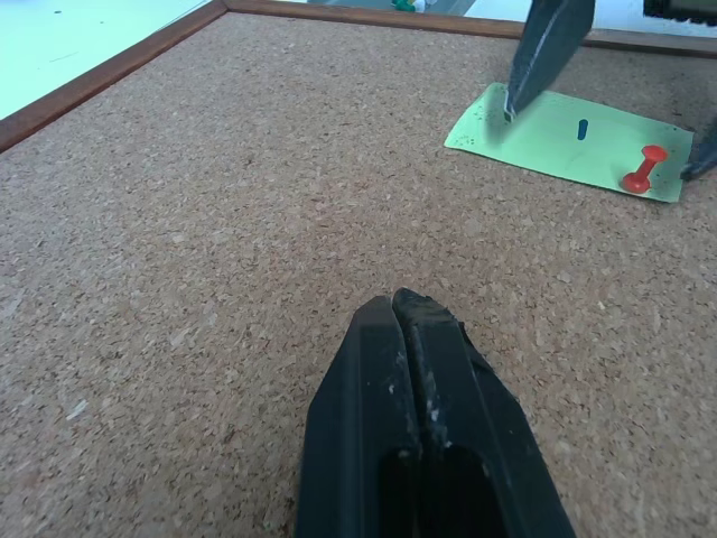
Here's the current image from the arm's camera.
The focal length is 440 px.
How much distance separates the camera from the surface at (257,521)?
About 80 millimetres.

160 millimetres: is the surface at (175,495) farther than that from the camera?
No.

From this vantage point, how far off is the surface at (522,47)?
About 143 millimetres.

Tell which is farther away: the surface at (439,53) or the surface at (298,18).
The surface at (298,18).

